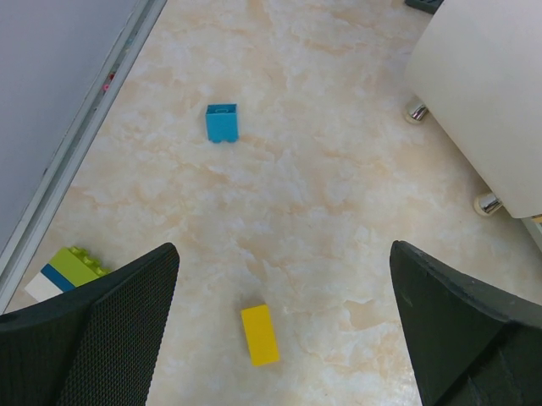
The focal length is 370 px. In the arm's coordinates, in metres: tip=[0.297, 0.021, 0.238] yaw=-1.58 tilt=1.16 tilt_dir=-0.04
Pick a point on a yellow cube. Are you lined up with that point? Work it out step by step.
Yellow cube: at (256, 315)
Where the gripper would land if it went straight down: (268, 286)
Error right in the picture: about -0.011 m
Error up in the picture: about -0.028 m
Picture right, in the arm's axes = (cos(yaw), sin(yaw)) = (cos(-1.58), sin(-1.58)) = (-0.009, -1.000)
Picture up, in the arm's axes = (-sin(yaw), cos(yaw)) = (1.000, -0.009)
Move = error right * picture right + error up * picture up = -0.011 * (-0.009, -1.000) + (-0.028) * (1.000, -0.009) = (-0.028, 0.011) m
New position = tip + move = (0.297, 0.021) + (-0.028, 0.011) = (0.269, 0.032) m
Length of the move = sqrt((-0.028)^2 + 0.011^2) = 0.030 m
Lined up (within 0.02 m)? 0.030 >= 0.02, so no
